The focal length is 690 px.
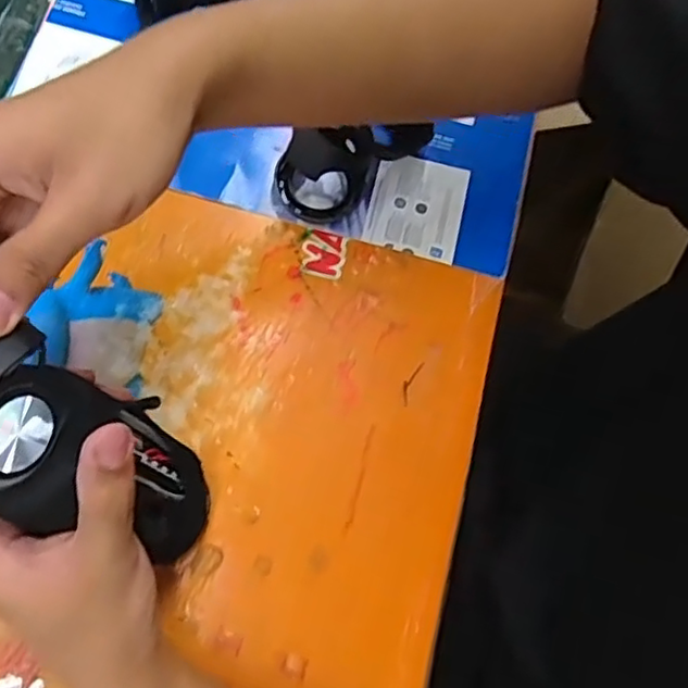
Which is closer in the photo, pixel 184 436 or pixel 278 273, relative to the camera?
pixel 184 436

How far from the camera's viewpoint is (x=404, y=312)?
18.38 inches

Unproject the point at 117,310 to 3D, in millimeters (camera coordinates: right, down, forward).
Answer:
(-151, -23, 432)

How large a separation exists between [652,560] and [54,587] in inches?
12.52

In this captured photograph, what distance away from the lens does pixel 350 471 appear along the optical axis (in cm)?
43.2

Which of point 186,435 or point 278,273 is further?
point 278,273

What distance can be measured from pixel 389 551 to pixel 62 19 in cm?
44.5

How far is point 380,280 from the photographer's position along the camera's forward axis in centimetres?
47.0

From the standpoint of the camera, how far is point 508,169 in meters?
0.511

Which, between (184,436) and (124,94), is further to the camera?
(184,436)

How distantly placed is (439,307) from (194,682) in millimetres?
271

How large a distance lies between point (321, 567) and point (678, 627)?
0.620ft

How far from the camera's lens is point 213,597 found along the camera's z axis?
39.6 centimetres

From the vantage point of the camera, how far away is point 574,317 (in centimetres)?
69.9

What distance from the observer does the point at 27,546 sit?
0.917 feet

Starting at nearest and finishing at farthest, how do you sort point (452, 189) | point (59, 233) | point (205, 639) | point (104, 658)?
point (59, 233) < point (104, 658) < point (205, 639) < point (452, 189)

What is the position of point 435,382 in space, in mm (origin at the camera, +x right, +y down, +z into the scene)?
(53, 23, 456)

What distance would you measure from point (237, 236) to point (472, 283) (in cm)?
16.2

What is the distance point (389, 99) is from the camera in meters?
0.355

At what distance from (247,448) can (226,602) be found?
88 mm

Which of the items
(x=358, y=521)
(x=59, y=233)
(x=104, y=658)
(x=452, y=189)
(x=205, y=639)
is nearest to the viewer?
(x=59, y=233)

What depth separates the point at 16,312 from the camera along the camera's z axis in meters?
0.247

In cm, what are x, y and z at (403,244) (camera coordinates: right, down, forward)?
(3.6, -7.0, 48.0)
